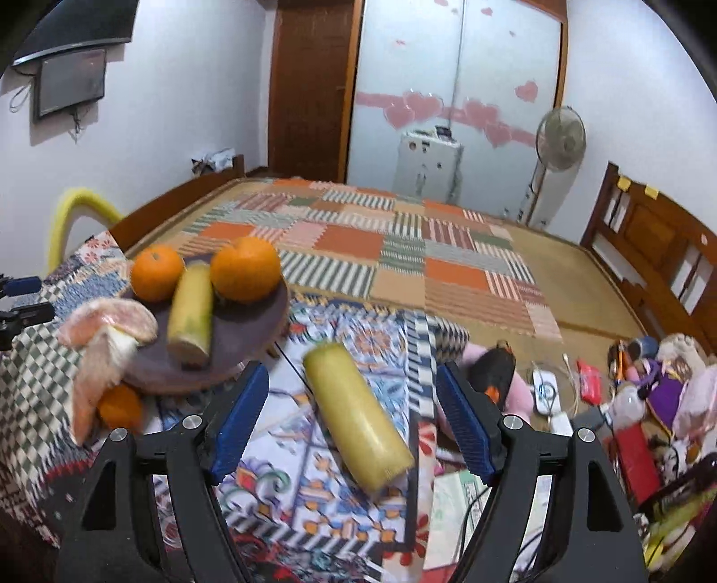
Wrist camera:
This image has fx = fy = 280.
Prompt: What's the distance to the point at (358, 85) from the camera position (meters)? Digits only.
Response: 1.53

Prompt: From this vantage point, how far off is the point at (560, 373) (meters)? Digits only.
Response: 0.44

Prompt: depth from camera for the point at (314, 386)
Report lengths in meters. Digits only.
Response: 0.18

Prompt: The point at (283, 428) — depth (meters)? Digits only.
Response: 0.17

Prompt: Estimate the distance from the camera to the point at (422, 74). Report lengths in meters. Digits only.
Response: 1.39

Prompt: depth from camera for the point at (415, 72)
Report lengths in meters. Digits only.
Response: 1.39

